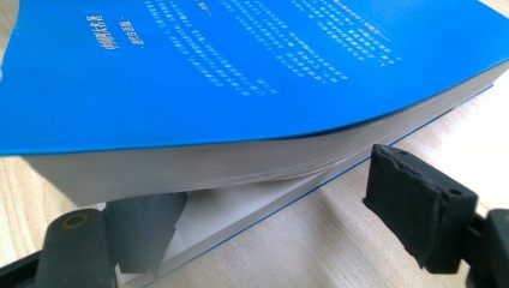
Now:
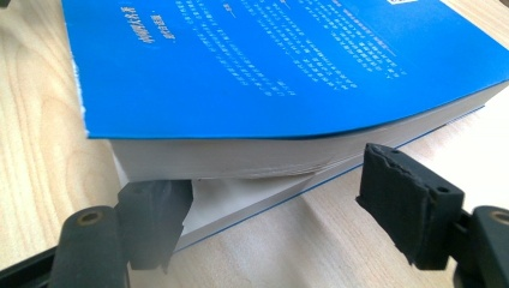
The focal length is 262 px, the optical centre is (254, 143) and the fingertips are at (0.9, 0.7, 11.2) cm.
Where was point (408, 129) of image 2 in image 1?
[410, 118]
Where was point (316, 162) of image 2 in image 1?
[309, 164]
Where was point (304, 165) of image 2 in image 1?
[295, 167]
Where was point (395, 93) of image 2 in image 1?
[391, 81]
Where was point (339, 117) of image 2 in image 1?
[331, 113]
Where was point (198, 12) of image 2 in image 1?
[172, 14]
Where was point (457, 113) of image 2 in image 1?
[464, 96]
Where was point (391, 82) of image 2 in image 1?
[386, 70]
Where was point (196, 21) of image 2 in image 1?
[169, 23]
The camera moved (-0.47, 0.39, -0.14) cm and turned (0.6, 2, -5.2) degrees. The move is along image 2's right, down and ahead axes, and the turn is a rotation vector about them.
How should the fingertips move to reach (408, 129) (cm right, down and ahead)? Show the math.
Same point in image 1: (410, 118)
Lens distortion: small
With the camera's turn undone = (410, 118) rotated by (-0.6, -2, 5.2) degrees = (399, 135)
Parallax in x = 399 - 408 = -9 px, too small to triangulate
Depth: about 12.1 cm
Right of the camera = (x - centre x) * depth / focal length = (408 - 254) * 12.1 / 262 = 7.1 cm
Down from the camera = (y - centre y) * depth / focal length = (129 - 143) * 12.1 / 262 = -0.6 cm
From the fingertips = (right, down, depth) - fingertips = (7.1, -0.6, 12.1) - (0.9, 0.7, 11.2) = (6.2, -1.3, 0.9) cm
Would the fingertips close on that exact spot? no
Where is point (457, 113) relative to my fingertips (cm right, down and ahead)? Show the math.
Same point in image 1: (464, 96)
Lens distortion: small
With the camera's turn undone = (464, 96) rotated by (-0.6, -2, 5.2) degrees = (452, 118)
Parallax in x = 452 - 457 = -5 px, too small to triangulate
Depth: about 16.1 cm
Right of the camera: about 12.7 cm
Down from the camera: about -1.9 cm
From the fingertips = (right, down, depth) - fingertips = (12.7, -1.9, 16.1) - (0.9, 0.7, 11.2) = (11.8, -2.6, 4.9) cm
Would the fingertips close on that exact spot? no
